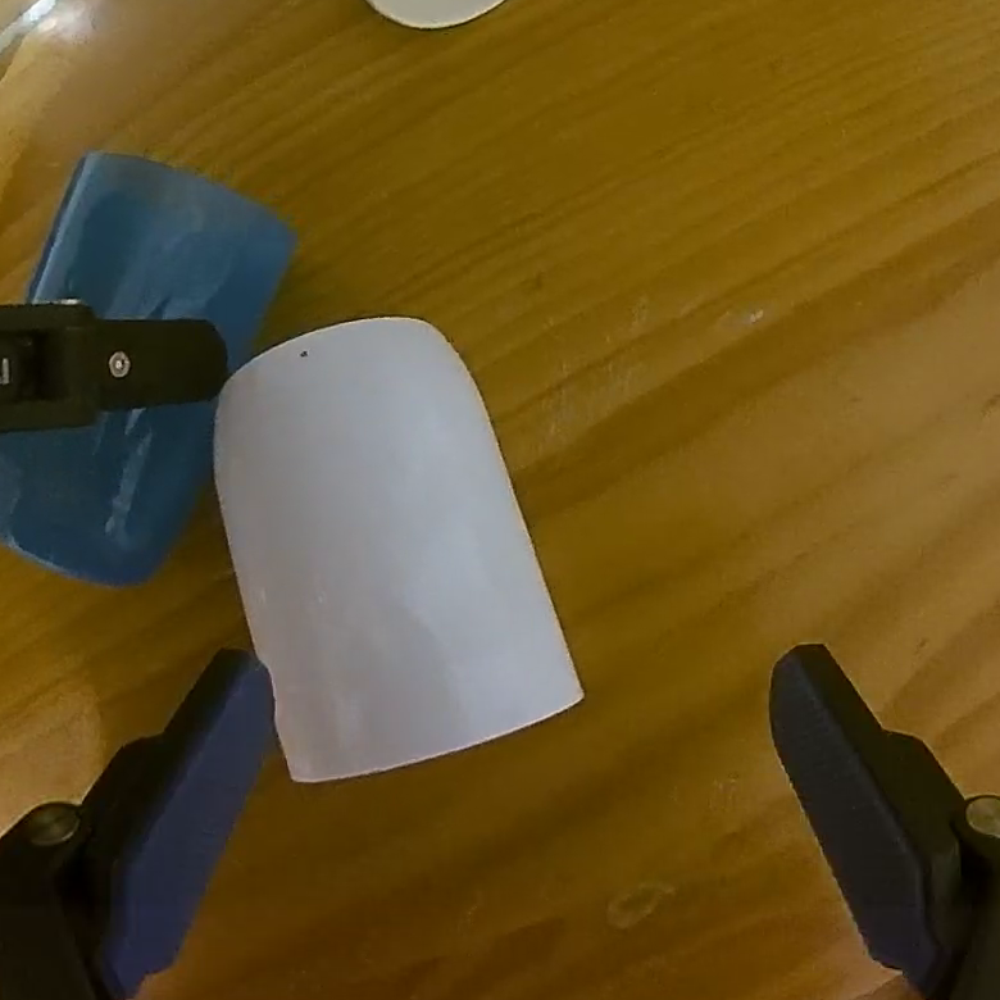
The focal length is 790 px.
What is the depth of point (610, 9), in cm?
21.4
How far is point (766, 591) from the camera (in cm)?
18.2
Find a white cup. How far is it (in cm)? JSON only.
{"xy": [395, 598], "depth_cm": 14.3}
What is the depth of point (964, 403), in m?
0.180
